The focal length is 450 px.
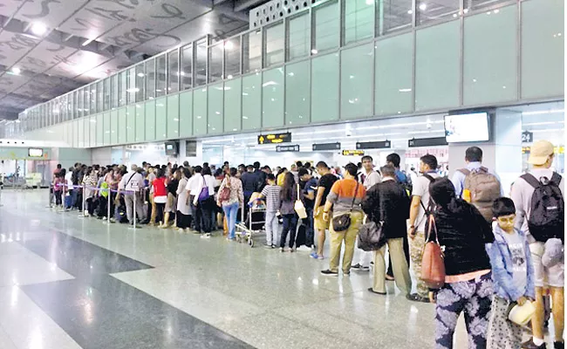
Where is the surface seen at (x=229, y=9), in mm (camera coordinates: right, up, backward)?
(-1911, 5890, -16203)

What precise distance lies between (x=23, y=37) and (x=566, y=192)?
2368 cm

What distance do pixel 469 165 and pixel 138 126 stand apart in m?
20.0

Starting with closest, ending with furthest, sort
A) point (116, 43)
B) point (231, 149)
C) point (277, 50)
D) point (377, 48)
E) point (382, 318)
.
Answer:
point (382, 318), point (377, 48), point (277, 50), point (116, 43), point (231, 149)

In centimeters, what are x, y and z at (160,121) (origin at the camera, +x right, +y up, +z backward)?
(-567, 242, -2089)

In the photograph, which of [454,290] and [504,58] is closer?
[454,290]

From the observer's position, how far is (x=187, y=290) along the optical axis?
5.88 meters

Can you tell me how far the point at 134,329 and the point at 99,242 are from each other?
224 inches

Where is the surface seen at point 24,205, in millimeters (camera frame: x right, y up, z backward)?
(-10717, -1283, -18844)

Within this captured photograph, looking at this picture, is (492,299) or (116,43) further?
(116,43)

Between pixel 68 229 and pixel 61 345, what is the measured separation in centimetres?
829

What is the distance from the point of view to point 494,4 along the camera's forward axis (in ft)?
30.8

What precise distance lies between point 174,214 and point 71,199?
6059 mm

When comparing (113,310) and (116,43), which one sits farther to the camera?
(116,43)

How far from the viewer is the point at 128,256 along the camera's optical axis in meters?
8.17

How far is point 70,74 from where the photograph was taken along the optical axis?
2820 centimetres

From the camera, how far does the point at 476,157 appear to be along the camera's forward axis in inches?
203

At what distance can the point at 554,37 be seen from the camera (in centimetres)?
849

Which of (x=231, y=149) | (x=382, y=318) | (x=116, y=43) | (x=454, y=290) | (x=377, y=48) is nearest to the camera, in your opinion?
(x=454, y=290)

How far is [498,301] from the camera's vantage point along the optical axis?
340cm

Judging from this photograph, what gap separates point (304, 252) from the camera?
8875 mm

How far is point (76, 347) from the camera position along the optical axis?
155 inches

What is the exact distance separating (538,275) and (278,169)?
9813 mm
